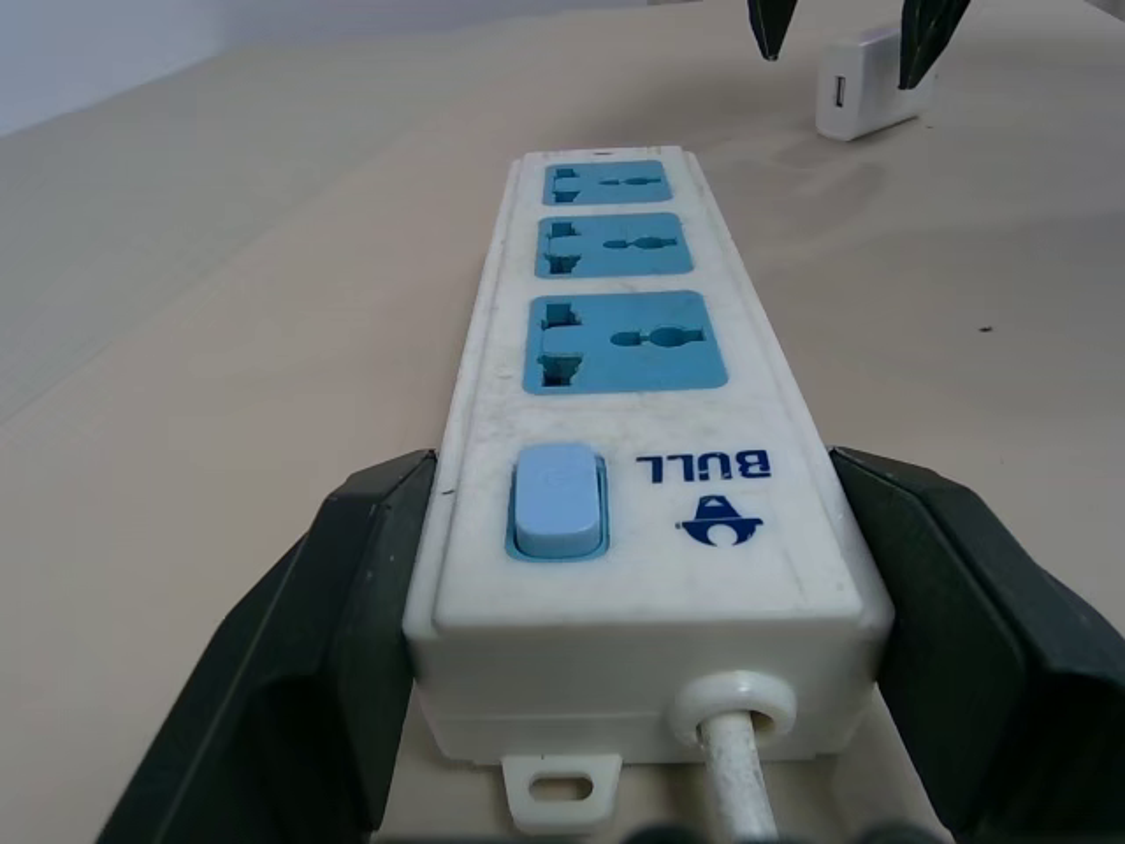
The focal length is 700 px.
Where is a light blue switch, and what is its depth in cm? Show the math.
Pixel: (556, 502)
Opposite edges: (510, 502), (605, 502)
Span in the image = 605 - 510 = 95 px
Actual span ≈ 1.2 cm
Depth = focal length * actual span / span in the image = 700 * 1.2 / 95 = 8.8 cm
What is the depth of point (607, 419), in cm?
10.4
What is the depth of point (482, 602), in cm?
7.8
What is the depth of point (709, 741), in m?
0.081
